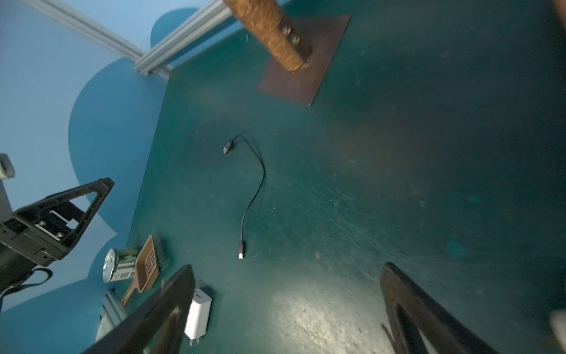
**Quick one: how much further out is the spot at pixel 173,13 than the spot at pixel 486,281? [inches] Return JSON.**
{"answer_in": 14.1}

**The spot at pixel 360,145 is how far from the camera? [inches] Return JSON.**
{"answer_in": 10.0}

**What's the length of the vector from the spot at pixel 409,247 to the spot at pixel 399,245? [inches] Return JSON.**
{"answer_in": 0.3}

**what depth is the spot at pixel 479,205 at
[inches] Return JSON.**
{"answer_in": 7.0}

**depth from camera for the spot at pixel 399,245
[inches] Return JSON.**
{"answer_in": 8.2}

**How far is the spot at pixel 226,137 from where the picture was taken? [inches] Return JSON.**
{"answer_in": 17.0}

